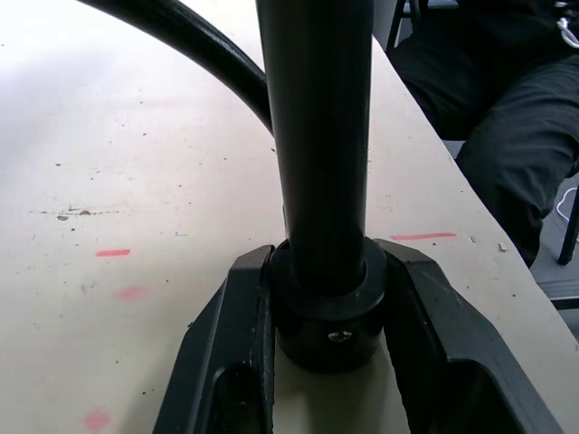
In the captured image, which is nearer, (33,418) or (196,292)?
(33,418)

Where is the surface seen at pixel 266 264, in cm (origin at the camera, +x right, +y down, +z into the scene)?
(-0.5, 1.1, 8.1)

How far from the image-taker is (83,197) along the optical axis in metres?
0.14

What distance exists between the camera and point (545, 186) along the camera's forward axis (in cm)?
50.3

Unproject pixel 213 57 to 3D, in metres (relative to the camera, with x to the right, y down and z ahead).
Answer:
(-0.016, -0.033, 0.073)

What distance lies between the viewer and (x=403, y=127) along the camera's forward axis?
16.8 cm

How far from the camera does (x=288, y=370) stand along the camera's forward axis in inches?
3.44

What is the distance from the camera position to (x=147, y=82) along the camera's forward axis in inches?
8.21

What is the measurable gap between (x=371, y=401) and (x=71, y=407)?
6.9cm

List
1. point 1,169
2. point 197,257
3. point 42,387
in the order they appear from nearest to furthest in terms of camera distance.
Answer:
point 42,387, point 197,257, point 1,169

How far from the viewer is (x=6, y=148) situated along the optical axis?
0.16 m

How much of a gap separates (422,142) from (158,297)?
0.12 meters

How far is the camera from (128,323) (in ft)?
0.32

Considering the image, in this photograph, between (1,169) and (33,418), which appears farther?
(1,169)

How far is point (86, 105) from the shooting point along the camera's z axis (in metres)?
0.19

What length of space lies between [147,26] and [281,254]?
0.06 metres

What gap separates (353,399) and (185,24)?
0.09 metres

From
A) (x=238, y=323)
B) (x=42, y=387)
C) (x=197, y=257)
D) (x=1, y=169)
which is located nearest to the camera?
(x=238, y=323)

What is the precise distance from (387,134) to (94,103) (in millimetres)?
157

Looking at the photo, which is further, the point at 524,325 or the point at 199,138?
the point at 199,138

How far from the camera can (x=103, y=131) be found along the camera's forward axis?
17.3cm

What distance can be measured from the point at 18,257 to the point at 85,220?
23mm

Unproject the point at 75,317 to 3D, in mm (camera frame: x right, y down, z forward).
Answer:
(-60, 29, 99)
